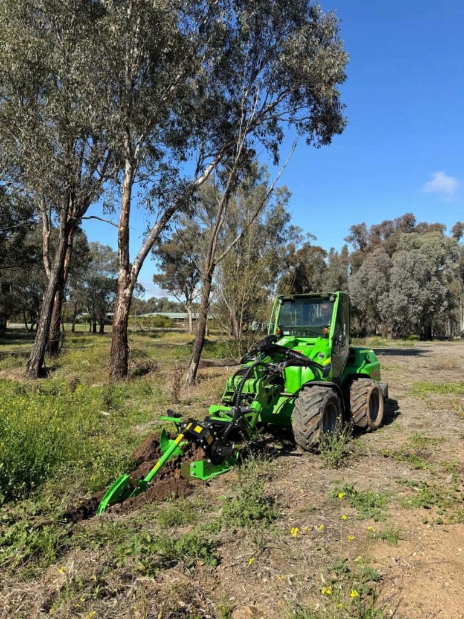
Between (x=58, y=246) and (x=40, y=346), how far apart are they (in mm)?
3640

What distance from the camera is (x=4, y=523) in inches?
163

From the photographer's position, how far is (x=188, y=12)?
13.5 m

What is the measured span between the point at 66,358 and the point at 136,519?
1514 centimetres

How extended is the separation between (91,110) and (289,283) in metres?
8.89

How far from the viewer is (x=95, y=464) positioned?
5.38 meters

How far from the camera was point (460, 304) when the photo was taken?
214 feet

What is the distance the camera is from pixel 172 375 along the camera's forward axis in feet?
47.4

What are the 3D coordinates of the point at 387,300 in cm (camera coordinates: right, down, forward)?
(1693, -95, 4578)

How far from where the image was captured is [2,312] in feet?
141

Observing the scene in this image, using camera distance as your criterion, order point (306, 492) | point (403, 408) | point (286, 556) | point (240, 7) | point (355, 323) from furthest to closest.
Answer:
point (355, 323), point (240, 7), point (403, 408), point (306, 492), point (286, 556)

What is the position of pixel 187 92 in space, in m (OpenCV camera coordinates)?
(-1.57, -7.64, 14.84)

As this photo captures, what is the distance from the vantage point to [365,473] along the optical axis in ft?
18.8

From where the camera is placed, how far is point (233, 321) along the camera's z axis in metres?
14.4

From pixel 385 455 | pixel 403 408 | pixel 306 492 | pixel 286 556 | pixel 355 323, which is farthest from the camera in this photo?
pixel 355 323

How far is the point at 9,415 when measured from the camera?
6930 millimetres

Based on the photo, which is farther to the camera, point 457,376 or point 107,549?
point 457,376

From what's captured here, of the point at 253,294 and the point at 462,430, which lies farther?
the point at 253,294

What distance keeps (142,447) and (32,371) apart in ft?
32.7

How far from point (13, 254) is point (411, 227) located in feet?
190

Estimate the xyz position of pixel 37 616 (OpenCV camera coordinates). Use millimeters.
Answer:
(-1363, 2149, 2943)

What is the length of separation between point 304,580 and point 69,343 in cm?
2509
